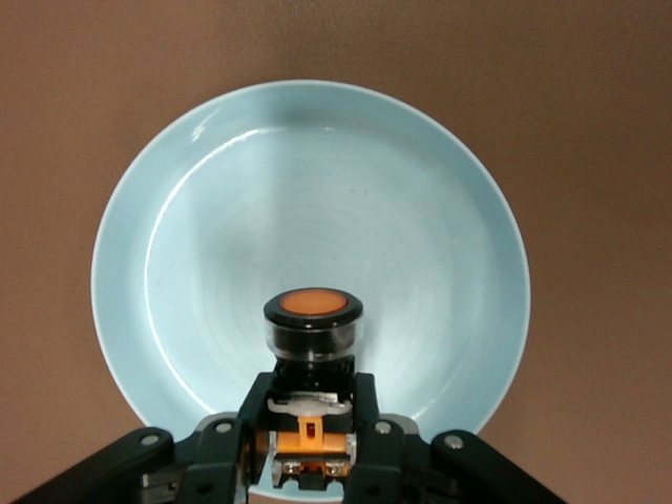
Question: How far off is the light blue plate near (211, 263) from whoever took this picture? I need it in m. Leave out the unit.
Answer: 0.180

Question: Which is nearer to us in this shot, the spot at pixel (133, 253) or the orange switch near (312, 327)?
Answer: orange switch near (312, 327)

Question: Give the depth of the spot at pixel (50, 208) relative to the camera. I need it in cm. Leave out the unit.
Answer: 18.6

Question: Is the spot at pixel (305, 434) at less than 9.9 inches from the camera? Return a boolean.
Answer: true

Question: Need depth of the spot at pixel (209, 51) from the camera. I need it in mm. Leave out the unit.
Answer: 170

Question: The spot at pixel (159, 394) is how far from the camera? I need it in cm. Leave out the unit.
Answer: 18.7

